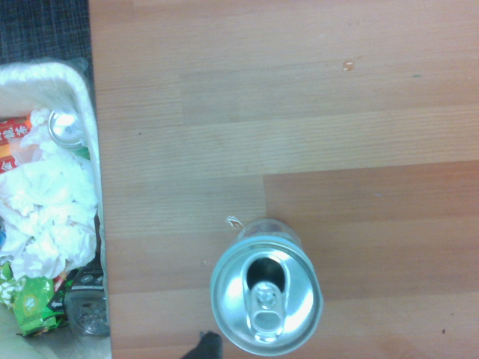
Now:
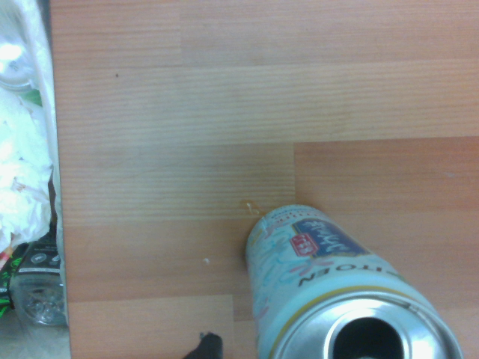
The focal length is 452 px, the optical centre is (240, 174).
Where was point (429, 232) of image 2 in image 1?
[367, 236]
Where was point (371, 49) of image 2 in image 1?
[314, 107]
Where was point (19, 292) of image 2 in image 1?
[71, 305]
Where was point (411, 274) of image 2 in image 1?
[355, 268]
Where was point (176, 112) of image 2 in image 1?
[180, 157]
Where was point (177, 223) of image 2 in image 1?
[182, 235]
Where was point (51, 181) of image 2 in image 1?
[96, 215]
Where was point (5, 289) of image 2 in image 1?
[61, 303]
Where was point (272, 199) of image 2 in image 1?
[250, 215]
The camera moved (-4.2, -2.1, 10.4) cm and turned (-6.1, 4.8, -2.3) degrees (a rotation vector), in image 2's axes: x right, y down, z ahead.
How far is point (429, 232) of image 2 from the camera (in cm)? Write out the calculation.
In image 1: (367, 236)
Lens distortion: small
Without the rotation = (367, 236) rotated by (6.1, -4.8, 2.3) degrees = (324, 191)
Disparity in x = 324 - 429 = -105 px
Pixels from centre = 324 - 240 = 84 px
Depth = (focal length · move right - pixels from centre · move ahead) / disparity = (452 · (-4.2) - 84 · 10.4) / (-105) = (-1898.4 - 873.6) / (-105) = -2772 / (-105) = 26.4 cm
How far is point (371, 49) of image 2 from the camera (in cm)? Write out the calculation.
In image 1: (314, 107)
Lens distortion: small
Without the rotation = (314, 107) rotated by (6.1, -4.8, 2.3) degrees = (280, 60)
Disparity in x = 280 - 371 = -91 px
Pixels from centre = 280 - 240 = 40 px
Depth = (focal length · move right - pixels from centre · move ahead) / disparity = (452 · (-4.2) - 40 · 10.4) / (-91) = (-1898.4 - 416) / (-91) = -2314.4 / (-91) = 25.4 cm
